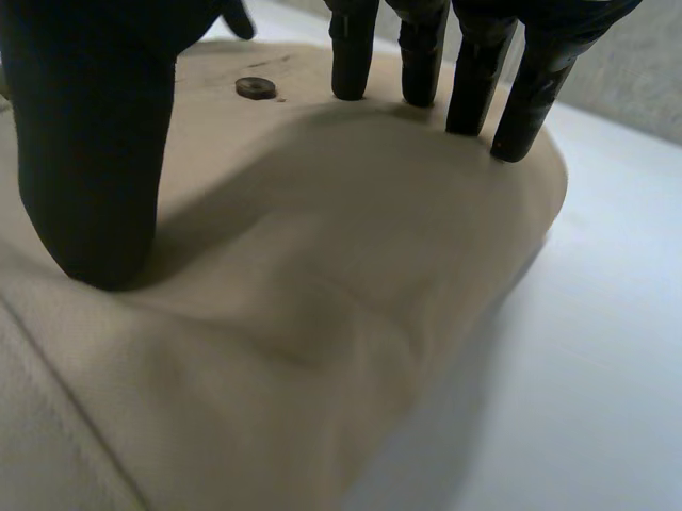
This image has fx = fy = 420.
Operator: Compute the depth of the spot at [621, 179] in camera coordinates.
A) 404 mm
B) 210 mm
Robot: A) 404 mm
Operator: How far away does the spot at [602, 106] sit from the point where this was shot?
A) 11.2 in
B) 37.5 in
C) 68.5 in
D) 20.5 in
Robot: D) 20.5 in
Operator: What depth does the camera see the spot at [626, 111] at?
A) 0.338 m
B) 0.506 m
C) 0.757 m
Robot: B) 0.506 m
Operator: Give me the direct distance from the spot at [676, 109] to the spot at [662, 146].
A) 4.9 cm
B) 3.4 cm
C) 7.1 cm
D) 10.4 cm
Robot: A) 4.9 cm
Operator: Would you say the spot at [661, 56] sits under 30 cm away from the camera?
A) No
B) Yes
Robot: A) No
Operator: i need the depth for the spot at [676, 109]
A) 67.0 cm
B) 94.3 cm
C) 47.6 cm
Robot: C) 47.6 cm
